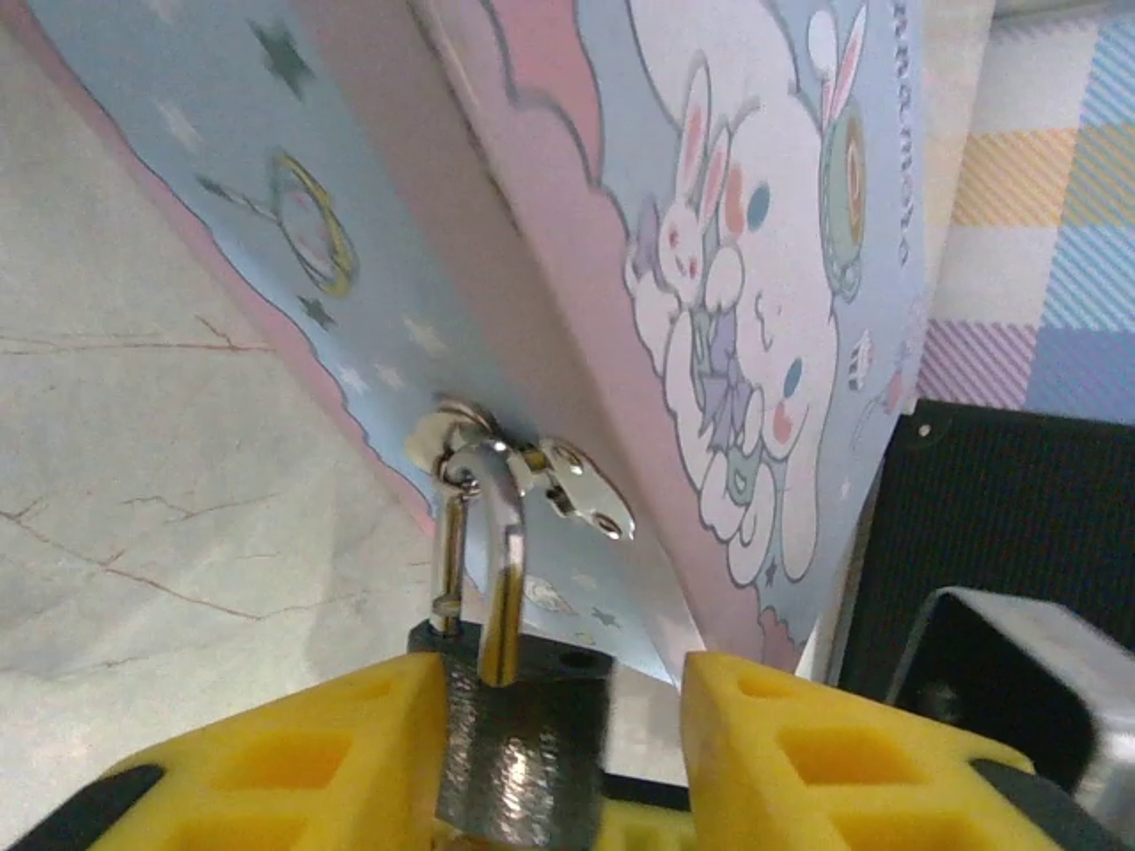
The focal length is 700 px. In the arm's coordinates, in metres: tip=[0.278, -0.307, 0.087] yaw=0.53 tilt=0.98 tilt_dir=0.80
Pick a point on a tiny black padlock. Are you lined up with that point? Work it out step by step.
Tiny black padlock: at (529, 695)
Where the gripper would land, going straight down: (543, 682)
Error right in the picture ~ -0.002 m
Error up in the picture ~ -0.001 m
Picture right, in the arm's axes = (cos(yaw), sin(yaw)) = (cos(0.53), sin(0.53)) = (0.863, 0.506)
Picture up, in the arm's axes = (-sin(yaw), cos(yaw)) = (-0.506, 0.863)
Move = error right * picture right + error up * picture up = -0.002 * (0.863, 0.506) + (-0.001) * (-0.506, 0.863) = (-0.001, -0.002) m
Goal = tip + move = (0.278, -0.307) + (-0.001, -0.002) = (0.277, -0.309) m
Length of the move = sqrt((-0.001)**2 + (-0.002)**2) = 0.002 m
Lined up (within 0.02 m)? 0.002 < 0.02, so yes
